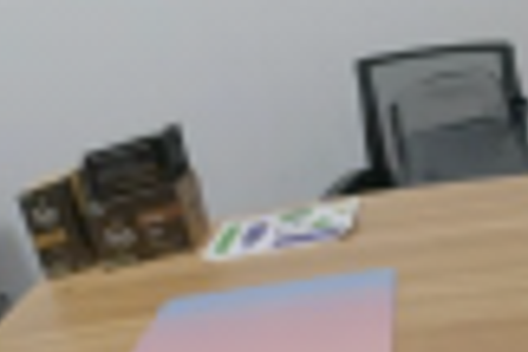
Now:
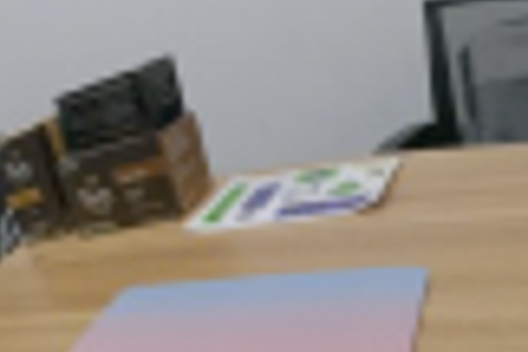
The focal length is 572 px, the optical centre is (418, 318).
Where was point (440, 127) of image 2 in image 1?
[375, 172]
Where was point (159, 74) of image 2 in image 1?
[171, 137]
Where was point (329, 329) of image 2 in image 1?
[337, 308]
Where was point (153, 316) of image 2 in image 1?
[201, 314]
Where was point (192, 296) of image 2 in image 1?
[227, 300]
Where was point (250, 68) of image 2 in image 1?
[199, 125]
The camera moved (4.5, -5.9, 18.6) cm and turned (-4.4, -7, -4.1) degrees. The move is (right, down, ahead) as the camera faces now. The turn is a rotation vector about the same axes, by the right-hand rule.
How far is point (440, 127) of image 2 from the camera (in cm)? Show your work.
Same point in image 1: (375, 172)
Lens distortion: too large to triangulate
Estimated depth ≈ 125.1 cm
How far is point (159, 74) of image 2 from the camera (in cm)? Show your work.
Same point in image 1: (171, 137)
Lens distortion: too large to triangulate
Estimated depth ≈ 51.7 cm
